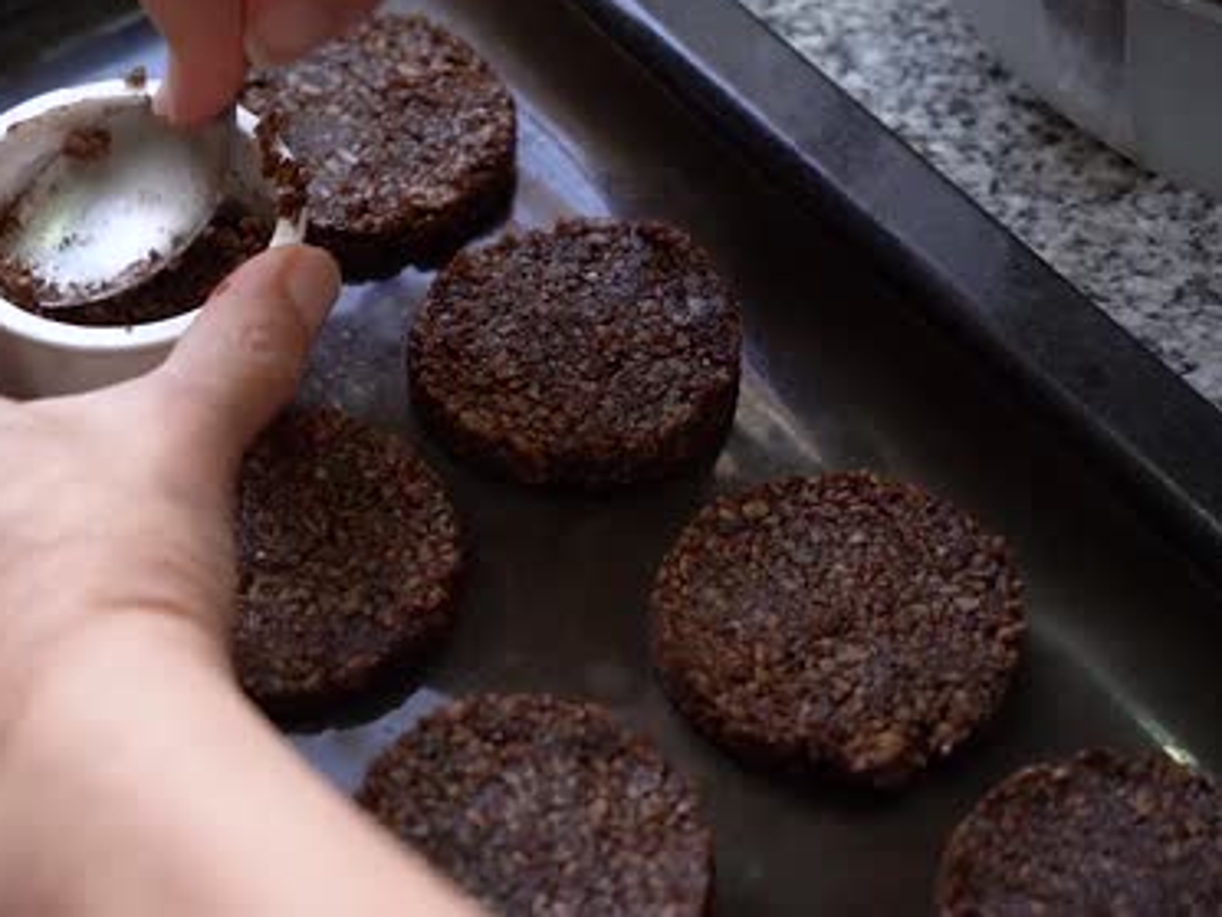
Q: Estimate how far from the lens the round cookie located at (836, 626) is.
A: 59.1 cm
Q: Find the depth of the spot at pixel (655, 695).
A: 60.0 cm
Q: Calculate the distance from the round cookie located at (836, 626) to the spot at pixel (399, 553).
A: 7.8 cm
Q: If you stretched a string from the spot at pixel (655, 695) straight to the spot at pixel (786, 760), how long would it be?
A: 3.0 cm
